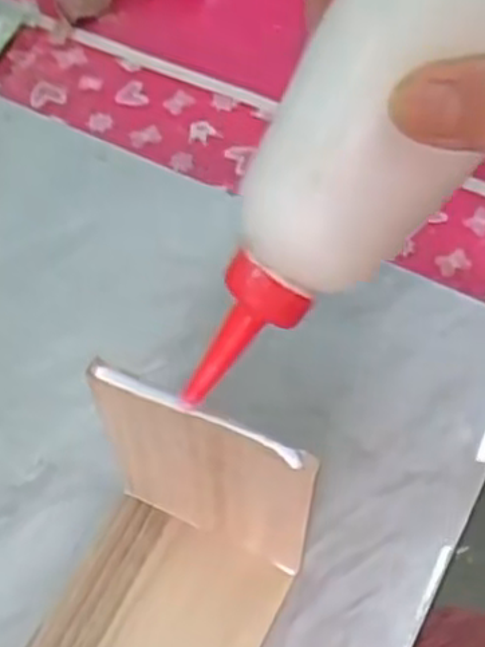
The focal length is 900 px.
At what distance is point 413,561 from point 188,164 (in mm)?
274

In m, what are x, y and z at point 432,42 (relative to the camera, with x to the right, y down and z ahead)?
(0.049, -0.072, 0.239)

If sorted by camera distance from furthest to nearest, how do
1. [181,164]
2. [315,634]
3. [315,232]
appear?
1. [181,164]
2. [315,634]
3. [315,232]

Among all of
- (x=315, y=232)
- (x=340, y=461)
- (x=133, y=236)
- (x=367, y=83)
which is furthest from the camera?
(x=133, y=236)

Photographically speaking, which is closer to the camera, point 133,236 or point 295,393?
point 295,393

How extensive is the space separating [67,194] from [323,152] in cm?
27.9

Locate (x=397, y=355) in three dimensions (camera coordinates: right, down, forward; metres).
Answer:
(0.078, 0.016, 0.448)

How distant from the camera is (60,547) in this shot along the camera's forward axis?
15.51 inches

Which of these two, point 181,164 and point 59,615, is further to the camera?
point 181,164

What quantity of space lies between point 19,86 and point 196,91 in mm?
112

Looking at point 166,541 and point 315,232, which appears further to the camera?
point 166,541

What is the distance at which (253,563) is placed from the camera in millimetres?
385

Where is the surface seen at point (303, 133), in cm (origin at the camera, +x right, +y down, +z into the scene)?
(1.7, -5.1, 25.1)

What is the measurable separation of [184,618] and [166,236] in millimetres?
206

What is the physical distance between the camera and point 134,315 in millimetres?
460

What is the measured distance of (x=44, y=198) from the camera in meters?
0.504

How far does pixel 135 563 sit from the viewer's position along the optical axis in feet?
1.270

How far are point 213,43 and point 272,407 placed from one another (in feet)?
0.888

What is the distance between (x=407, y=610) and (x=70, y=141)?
31.8 cm

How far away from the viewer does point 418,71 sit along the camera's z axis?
0.238 metres

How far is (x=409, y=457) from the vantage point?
420mm

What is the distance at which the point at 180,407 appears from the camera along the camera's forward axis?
0.302 meters

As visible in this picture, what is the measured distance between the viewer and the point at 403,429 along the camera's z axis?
429mm
